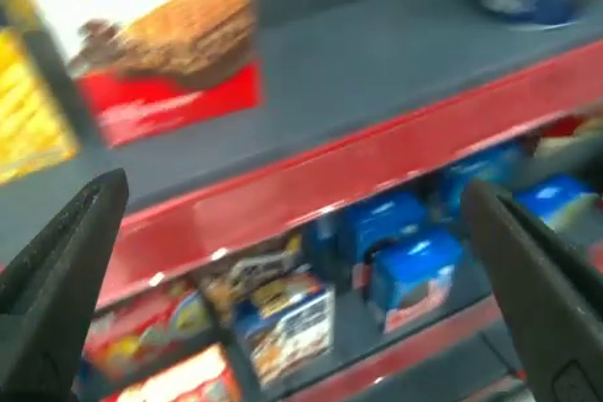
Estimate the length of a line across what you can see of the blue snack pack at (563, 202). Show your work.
Actual size ≈ 6.7 cm
Edges: (540, 182), (577, 214)
Size in pixels = √((577 − 540)² + (214 − 182)²) = 49 px
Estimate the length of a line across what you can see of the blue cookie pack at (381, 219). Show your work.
Actual size ≈ 12.6 cm
Edges: (343, 259), (408, 193)
Size in pixels = √((408 − 343)² + (259 − 193)²) = 93 px
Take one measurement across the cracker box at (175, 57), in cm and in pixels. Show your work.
Actual size ≈ 10.0 cm
Edges: (65, 57), (254, 57)
Size in pixels = 254 − 65 = 189 px
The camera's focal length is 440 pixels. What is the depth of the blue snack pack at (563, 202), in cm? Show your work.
Distance from the camera = focal length × actual size ÷ size in pixels = 440 × 6.7 ÷ 49 = 60.2 cm
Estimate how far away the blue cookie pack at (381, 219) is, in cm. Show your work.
Distance from the camera = focal length × actual size ÷ size in pixels = 440 × 12.6 ÷ 93 = 59.6 cm
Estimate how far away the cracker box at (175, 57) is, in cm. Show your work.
Distance from the camera = focal length × actual size ÷ size in pixels = 440 × 10.0 ÷ 189 = 23.3 cm
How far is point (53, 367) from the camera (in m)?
0.084
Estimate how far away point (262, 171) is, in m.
0.243
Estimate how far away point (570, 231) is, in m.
0.667
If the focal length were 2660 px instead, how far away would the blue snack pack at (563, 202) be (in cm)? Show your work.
Distance from the camera = focal length × actual size ÷ size in pixels = 2660 × 6.7 ÷ 49 = 363.7 cm
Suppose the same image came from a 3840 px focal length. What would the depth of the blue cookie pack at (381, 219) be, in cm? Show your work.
Distance from the camera = focal length × actual size ÷ size in pixels = 3840 × 12.6 ÷ 93 = 520.3 cm
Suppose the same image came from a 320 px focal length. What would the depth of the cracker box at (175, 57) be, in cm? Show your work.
Distance from the camera = focal length × actual size ÷ size in pixels = 320 × 10.0 ÷ 189 = 16.9 cm
